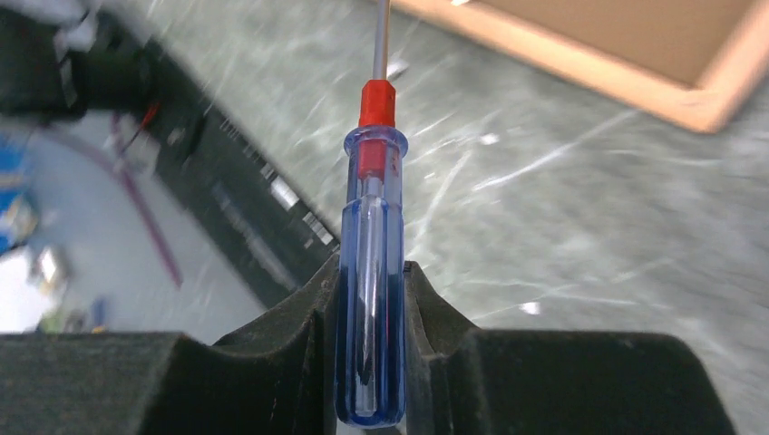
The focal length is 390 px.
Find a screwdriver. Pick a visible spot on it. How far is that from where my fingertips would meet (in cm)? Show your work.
Where the fingertips would meet: at (376, 265), depth ≈ 14.9 cm
Screwdriver: at (369, 382), depth ≈ 10.6 cm
Forward = object depth − fingertip depth = 10.6 − 14.9 = -4.3 cm
Right of the fingertips ≈ 0.0 cm
Down from the fingertips ≈ 2.7 cm
Total distance = √(forward² + right² + down²) = √((-4.3)² + 0.0² + 2.7²) = 5.1 cm
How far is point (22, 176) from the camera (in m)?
0.668
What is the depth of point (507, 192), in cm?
23.6
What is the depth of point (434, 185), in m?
0.262
